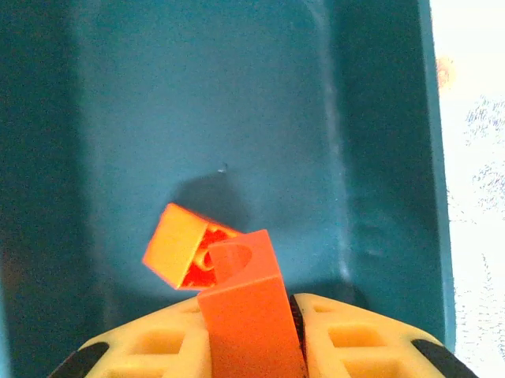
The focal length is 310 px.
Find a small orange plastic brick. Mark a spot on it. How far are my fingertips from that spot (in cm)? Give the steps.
Where the fingertips would meet: at (258, 305), depth ≈ 9.3 cm
Small orange plastic brick: at (246, 311), depth ≈ 6.7 cm
Ahead = object depth - fingertip depth = 6.7 - 9.3 = -2.6 cm
Right of the fingertips ≈ -0.3 cm
Down from the fingertips ≈ -0.9 cm
Distance = sqrt(ahead^2 + right^2 + down^2) = sqrt((-2.6)^2 + (-0.3)^2 + (-0.9)^2) = 2.8 cm
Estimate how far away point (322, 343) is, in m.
0.061
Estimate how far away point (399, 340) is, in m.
0.061
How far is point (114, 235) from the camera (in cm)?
15.6
